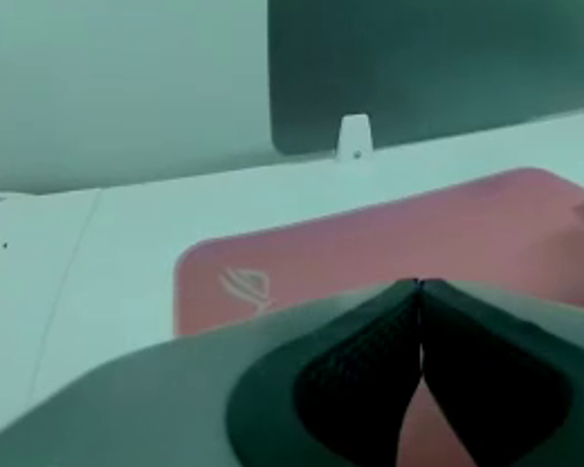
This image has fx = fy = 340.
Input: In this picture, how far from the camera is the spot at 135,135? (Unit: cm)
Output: 59.8 centimeters
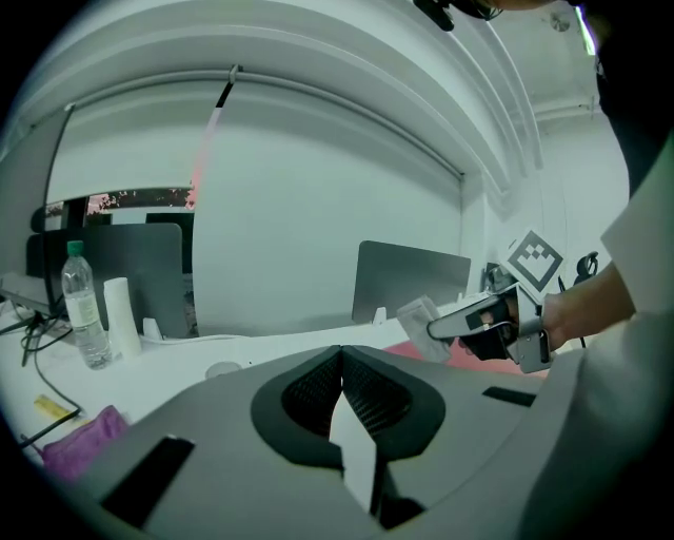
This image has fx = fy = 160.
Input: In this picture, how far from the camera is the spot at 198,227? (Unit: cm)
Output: 43.8 centimeters
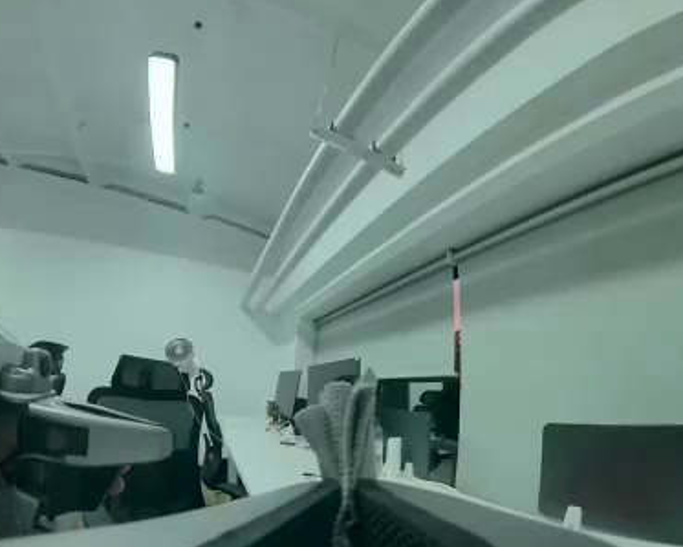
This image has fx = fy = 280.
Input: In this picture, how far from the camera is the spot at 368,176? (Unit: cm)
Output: 125.4 centimeters
